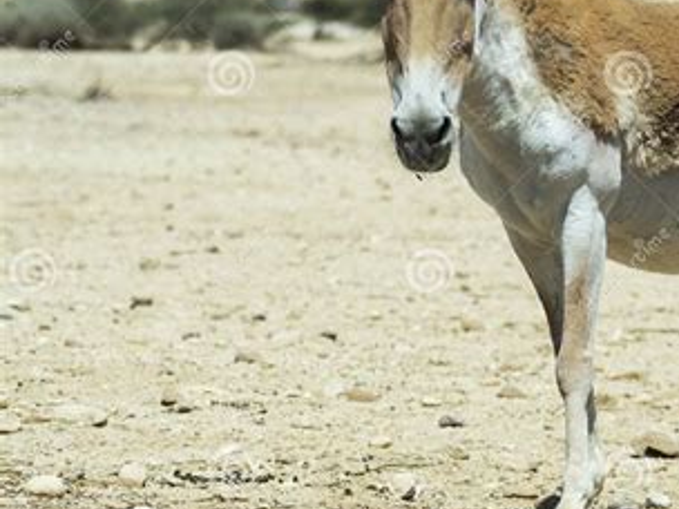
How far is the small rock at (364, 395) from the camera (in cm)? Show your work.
Endpoints: (343, 393), (381, 396)
Physical span ≈ 19.3 cm
Span in pixels = √((381 - 343)² + (396 - 393)²) = 38 px
Focal length ≈ 2110 px
Distance = focal length · physical span / span in pixels = 2110 · 19.3 / 38 = 1071.7 cm
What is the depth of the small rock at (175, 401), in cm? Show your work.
Endpoints: (159, 404), (194, 404)
Physical span ≈ 17.6 cm
Span in pixels = 194 - 159 = 35 px
Distance = focal length · physical span / span in pixels = 2110 · 17.6 / 35 = 1061.0 cm
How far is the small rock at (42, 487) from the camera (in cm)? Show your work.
Endpoints: (25, 483), (67, 488)
Physical span ≈ 17.3 cm
Span in pixels = √((67 - 25)² + (488 - 483)²) = 42 px
Distance = focal length · physical span / span in pixels = 2110 · 17.3 / 42 = 869.1 cm
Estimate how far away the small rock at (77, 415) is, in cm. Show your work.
Endpoints: (48, 410), (108, 420)
Physical span ≈ 29.5 cm
Span in pixels = √((108 - 48)² + (420 - 410)²) = 61 px
Distance = focal length · physical span / span in pixels = 2110 · 29.5 / 61 = 1020.4 cm
